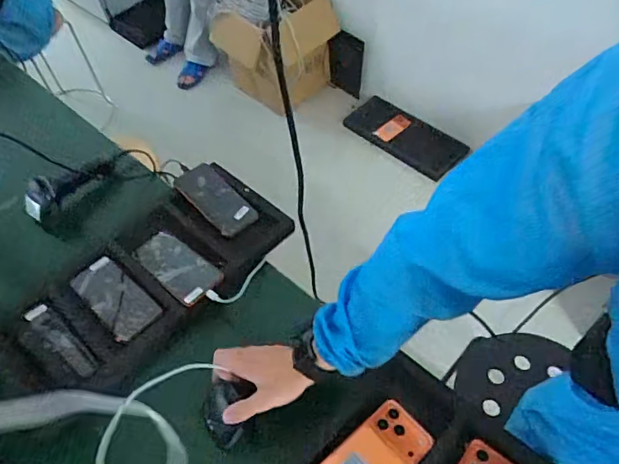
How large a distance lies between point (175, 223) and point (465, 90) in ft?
4.10

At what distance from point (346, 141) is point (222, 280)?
1.19m

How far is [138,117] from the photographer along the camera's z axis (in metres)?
2.24

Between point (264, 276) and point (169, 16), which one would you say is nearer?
point (264, 276)

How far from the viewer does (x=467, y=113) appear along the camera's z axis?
1788 mm

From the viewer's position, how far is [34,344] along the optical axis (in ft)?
2.34

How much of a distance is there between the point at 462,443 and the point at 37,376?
58.1cm

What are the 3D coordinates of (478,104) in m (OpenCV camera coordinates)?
(0.613, -0.461, 1.749)

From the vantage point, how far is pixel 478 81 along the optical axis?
64.63 inches

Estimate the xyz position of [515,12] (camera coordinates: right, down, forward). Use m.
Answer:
(0.591, -0.630, 1.383)

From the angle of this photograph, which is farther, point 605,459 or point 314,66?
point 314,66

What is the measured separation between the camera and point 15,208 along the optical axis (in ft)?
3.02

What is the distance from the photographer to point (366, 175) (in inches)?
74.11

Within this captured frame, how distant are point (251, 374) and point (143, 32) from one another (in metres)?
2.43

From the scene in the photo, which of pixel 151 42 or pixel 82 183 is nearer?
pixel 82 183

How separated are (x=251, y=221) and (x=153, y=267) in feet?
0.60

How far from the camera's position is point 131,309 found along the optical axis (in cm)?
75.3

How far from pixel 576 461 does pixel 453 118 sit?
1463 mm

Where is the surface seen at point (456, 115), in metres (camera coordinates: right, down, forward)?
(0.547, -0.434, 1.800)

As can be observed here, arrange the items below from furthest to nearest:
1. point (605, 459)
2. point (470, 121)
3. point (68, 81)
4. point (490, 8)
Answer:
point (68, 81) → point (470, 121) → point (490, 8) → point (605, 459)

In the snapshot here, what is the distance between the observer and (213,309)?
2.441ft

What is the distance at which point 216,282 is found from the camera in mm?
765

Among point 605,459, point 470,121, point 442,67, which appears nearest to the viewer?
point 605,459
